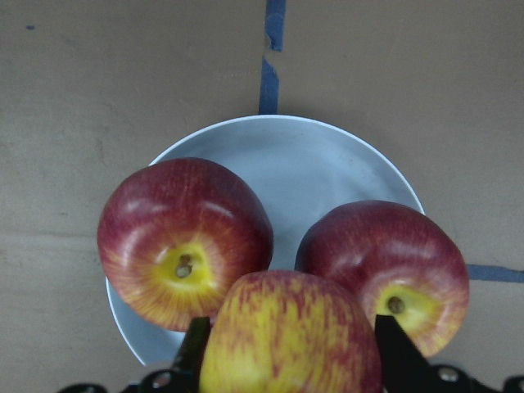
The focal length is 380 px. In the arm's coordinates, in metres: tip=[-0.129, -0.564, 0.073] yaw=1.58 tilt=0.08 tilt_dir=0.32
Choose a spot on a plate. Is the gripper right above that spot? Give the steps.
Plate: at (306, 167)
Where the gripper would land: (281, 275)
Gap right in the image ≈ 0.015 m
Gap up in the image ≈ 0.064 m
Image right, in the arm's axes = (cos(yaw), sin(yaw)) = (cos(1.58), sin(1.58)) = (-0.009, 1.000)
Image up, in the arm's axes = (-sin(yaw), cos(yaw)) = (-1.000, -0.009)
Move = gap right × image right + gap up × image up = 0.015 × (-0.009, 1.000) + 0.064 × (-1.000, -0.009) = (-0.064, 0.014) m
New position = tip + move = (-0.129, -0.564) + (-0.064, 0.014) = (-0.193, -0.550) m
Distance to move = √((-0.064)² + 0.014²) = 0.066 m
Lined up (within 0.02 m)? 0.066 ≥ 0.02, so no
